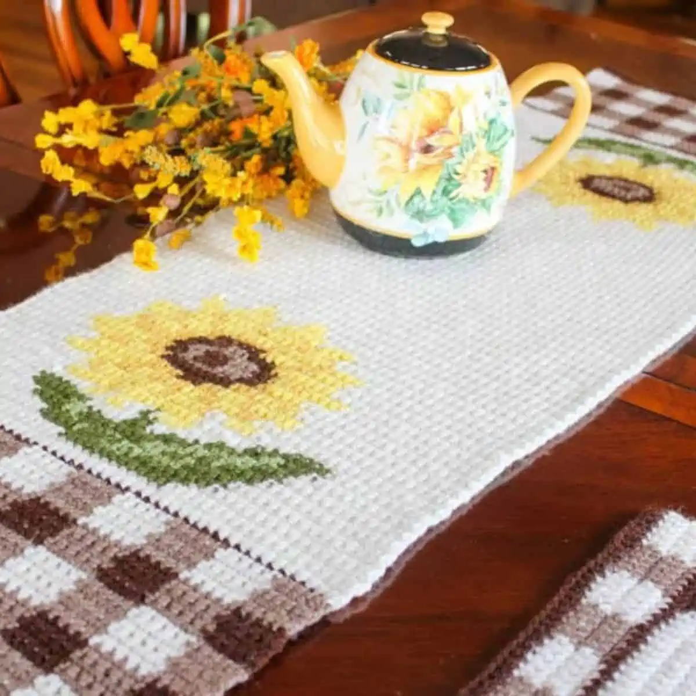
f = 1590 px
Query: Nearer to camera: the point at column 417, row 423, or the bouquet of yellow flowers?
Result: The point at column 417, row 423 is closer.
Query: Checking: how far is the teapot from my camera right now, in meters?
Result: I'd estimate 1.094 metres.
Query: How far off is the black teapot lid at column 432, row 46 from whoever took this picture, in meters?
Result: Close to 1.112 metres.
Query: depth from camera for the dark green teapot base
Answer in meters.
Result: Around 1.142 metres.
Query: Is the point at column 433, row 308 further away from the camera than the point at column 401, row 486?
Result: yes
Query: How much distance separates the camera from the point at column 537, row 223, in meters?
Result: Approximately 1.233 metres.
